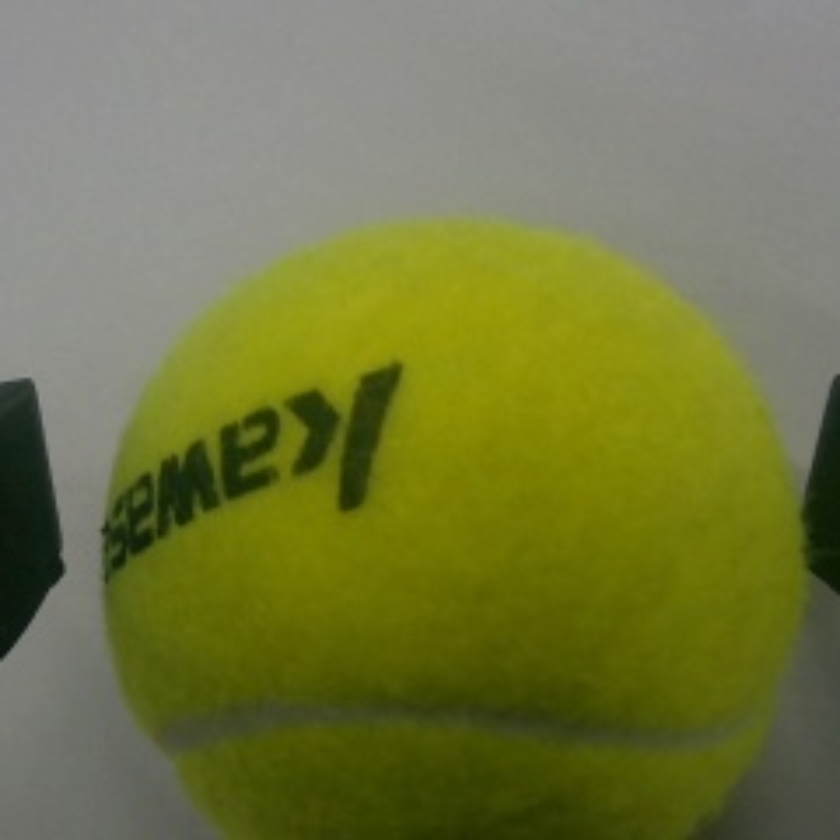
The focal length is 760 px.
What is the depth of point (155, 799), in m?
0.11
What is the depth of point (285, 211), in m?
0.14
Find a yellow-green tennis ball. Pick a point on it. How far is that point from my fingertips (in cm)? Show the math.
Where the fingertips would meet: pixel (433, 463), depth ≈ 11.2 cm
Yellow-green tennis ball: pixel (453, 533), depth ≈ 4.9 cm
Forward = object depth - fingertip depth = 4.9 - 11.2 = -6.3 cm
Right of the fingertips ≈ -0.4 cm
Down from the fingertips ≈ 0.1 cm
Total distance = √(forward² + right² + down²) = √((-6.3)² + (-0.4)² + 0.1²) = 6.3 cm
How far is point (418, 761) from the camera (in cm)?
5.1
